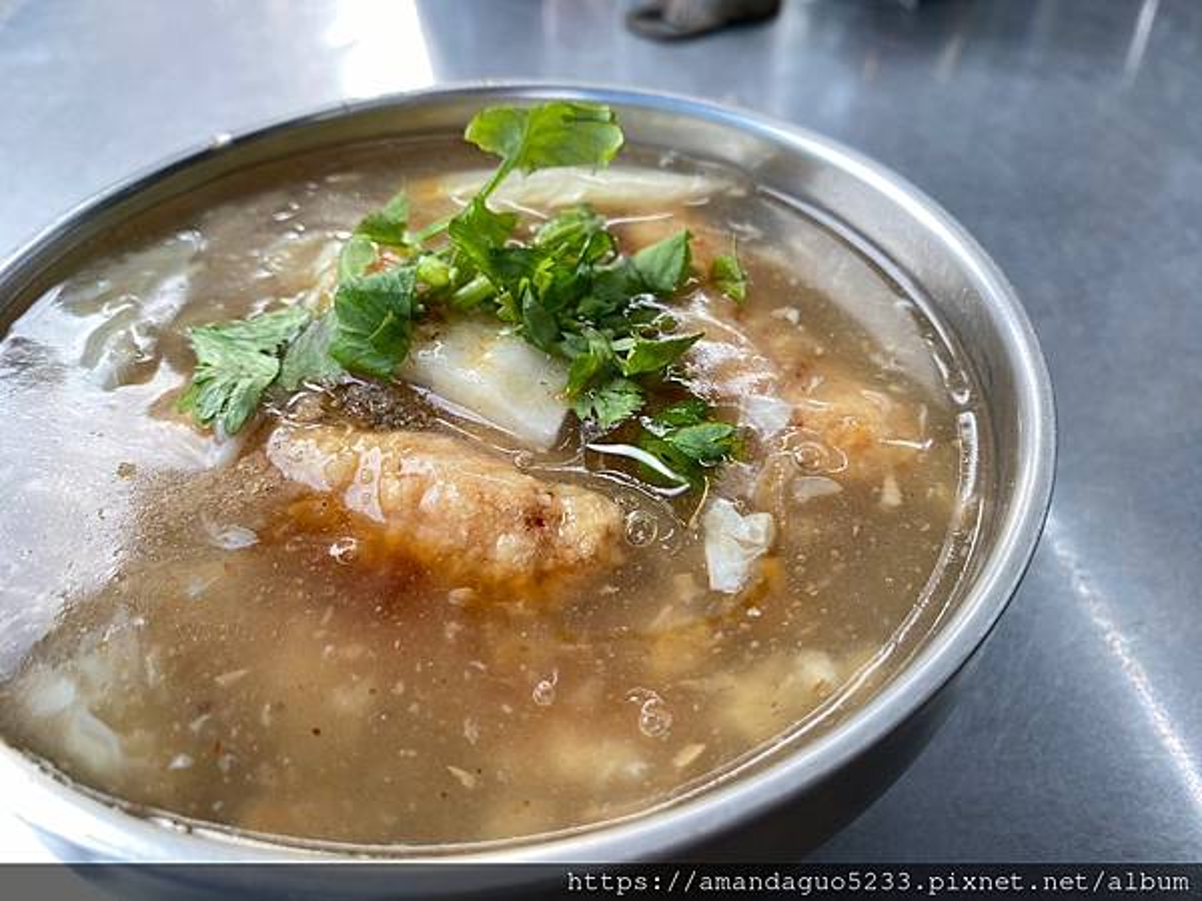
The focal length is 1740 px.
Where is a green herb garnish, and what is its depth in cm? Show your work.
Location: (505, 285)
Edges: (189, 333), (746, 285)
Span in the image = sqrt((746 - 189)**2 + (333 - 285)**2) = 559 px
Physical span ~ 8.6 cm
Distance = focal length * physical span / span in the image = 1740 * 8.6 / 559 = 26.8 cm
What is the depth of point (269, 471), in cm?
25.5
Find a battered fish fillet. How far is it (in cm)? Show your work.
Location: (455, 505)
Edges: (267, 445), (616, 557)
Span in the image = sqrt((616 - 267)**2 + (557 - 445)**2) = 367 px
Physical span ~ 5.2 cm
Distance = focal length * physical span / span in the image = 1740 * 5.2 / 367 = 24.7 cm
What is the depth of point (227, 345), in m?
0.268
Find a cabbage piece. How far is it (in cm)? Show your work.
Location: (593, 187)
Edges: (443, 187), (732, 187)
Span in the image = 732 - 443 = 289 px
Physical span ~ 5.2 cm
Distance = focal length * physical span / span in the image = 1740 * 5.2 / 289 = 31.3 cm
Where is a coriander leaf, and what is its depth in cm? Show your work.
Location: (545, 137)
Edges: (467, 139), (620, 133)
Span in the image = sqrt((620 - 467)**2 + (139 - 133)**2) = 153 px
Physical span ~ 2.4 cm
Distance = focal length * physical span / span in the image = 1740 * 2.4 / 153 = 27.3 cm
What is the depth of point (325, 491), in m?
0.252
